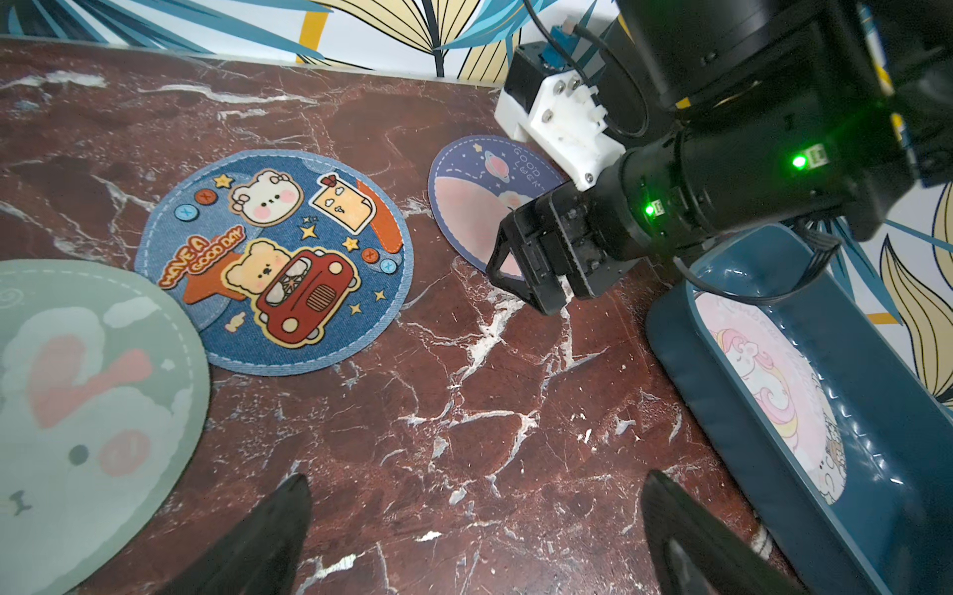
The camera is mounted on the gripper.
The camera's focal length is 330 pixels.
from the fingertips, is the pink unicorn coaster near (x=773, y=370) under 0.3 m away no
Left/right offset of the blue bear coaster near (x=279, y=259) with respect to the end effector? For the blue bear coaster near (x=279, y=259): 14.6 cm to the left.
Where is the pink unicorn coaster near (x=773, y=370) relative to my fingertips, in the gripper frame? The TCP reaches the pink unicorn coaster near (x=773, y=370) after a tool-frame translation of 32.3 cm to the right, 14.3 cm down and 22.5 cm forward.
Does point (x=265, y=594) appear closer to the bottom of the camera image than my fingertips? Yes.
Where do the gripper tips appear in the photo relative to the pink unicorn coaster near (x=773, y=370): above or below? The gripper tips appear below the pink unicorn coaster near (x=773, y=370) in the photo.
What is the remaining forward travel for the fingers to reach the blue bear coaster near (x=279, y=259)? 17.1 cm ahead.
